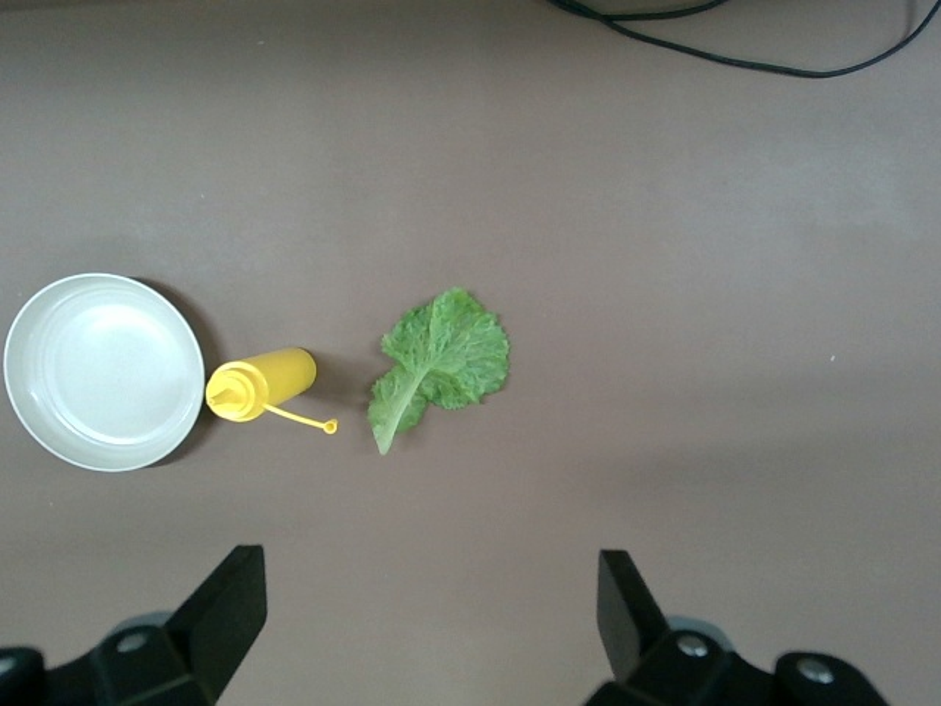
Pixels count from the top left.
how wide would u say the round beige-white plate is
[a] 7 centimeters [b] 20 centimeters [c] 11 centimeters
[b]
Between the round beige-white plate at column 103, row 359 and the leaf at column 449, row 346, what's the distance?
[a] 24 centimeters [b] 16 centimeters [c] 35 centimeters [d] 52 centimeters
[c]
